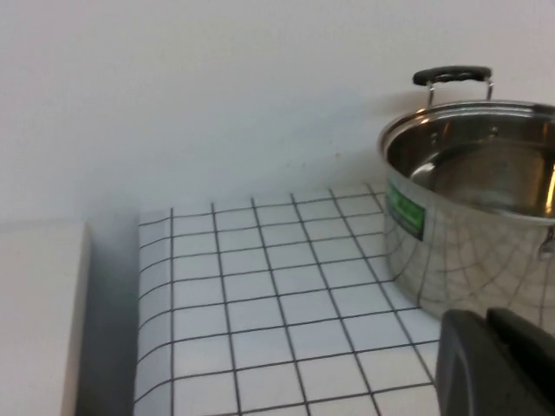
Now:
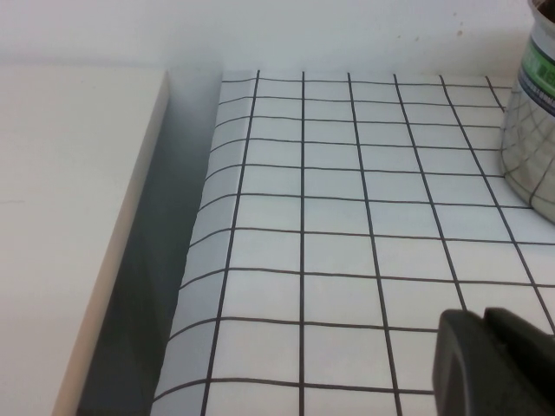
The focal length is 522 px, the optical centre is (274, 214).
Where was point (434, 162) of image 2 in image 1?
[336, 276]
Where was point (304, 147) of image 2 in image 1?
[224, 281]
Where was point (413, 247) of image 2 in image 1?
[331, 365]
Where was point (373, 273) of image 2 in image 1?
[301, 399]
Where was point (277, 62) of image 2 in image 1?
[187, 199]
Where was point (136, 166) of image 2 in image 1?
[70, 329]
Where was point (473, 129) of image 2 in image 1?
[363, 238]
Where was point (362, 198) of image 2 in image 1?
[282, 325]
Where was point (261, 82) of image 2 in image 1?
[176, 221]
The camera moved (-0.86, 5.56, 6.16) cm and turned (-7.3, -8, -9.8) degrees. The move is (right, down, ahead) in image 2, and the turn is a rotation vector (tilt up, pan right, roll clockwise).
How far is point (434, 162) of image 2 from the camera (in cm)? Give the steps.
Match in image 1: (336, 276)
Lens distortion: small
Without the rotation = (336, 276) rotated by (7.3, 8, 9.8) degrees = (404, 226)
Disparity in y = 226 − 162 = 64 px
Pixels from centre = 226 − 214 = 12 px
Depth = (focal length × move down − pixels from centre × move ahead) ÷ disparity = (522 × 5.56 − 12 × 6.16) ÷ 64 = (2902.32 − 73.92) ÷ 64 = 2828.4 ÷ 64 = 44.2 cm
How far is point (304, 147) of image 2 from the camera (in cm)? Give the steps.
Match in image 1: (224, 281)
Lens distortion: small
Without the rotation = (224, 281) rotated by (7.3, 8, 9.8) degrees = (292, 211)
Disparity in y = 211 − 147 = 64 px
Pixels from centre = 211 − 214 = -3 px
Depth = (focal length × move down − pixels from centre × move ahead) ÷ disparity = (522 × 5.56 − (-3) × 6.16) ÷ 64 = (2902.32 − (-18.48)) ÷ 64 = 2920.8 ÷ 64 = 45.6 cm
